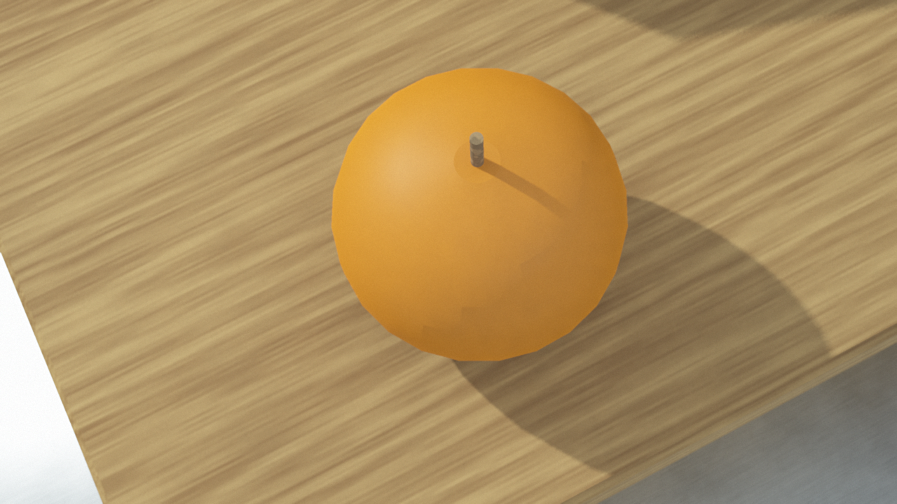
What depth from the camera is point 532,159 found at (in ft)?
0.708

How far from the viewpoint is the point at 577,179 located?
0.218 meters

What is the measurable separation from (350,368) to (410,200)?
0.196 ft

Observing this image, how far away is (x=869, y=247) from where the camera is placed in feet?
0.871

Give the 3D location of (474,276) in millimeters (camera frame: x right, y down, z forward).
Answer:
(5, 5, 214)

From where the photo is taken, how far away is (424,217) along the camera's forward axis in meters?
0.214

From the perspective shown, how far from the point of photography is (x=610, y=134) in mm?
277

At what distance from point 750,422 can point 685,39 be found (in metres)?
0.747

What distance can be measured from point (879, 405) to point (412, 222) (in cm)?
86.0

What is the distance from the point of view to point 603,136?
0.765 feet

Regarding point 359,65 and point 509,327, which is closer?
point 509,327

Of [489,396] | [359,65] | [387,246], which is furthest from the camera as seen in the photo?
[359,65]

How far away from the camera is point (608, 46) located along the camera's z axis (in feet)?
0.934

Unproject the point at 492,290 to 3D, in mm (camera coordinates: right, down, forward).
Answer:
(8, 7, 215)

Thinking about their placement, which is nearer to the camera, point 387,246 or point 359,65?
point 387,246

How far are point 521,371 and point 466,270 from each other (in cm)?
5.3

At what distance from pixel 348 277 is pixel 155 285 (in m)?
0.060

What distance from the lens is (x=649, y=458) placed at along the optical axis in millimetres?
252

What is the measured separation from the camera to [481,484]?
0.251m

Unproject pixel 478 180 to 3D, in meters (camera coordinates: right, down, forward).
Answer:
(0.006, -0.013, 0.213)

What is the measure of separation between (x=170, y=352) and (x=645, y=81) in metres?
0.130

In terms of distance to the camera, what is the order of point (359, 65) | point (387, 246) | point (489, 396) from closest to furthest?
point (387, 246), point (489, 396), point (359, 65)
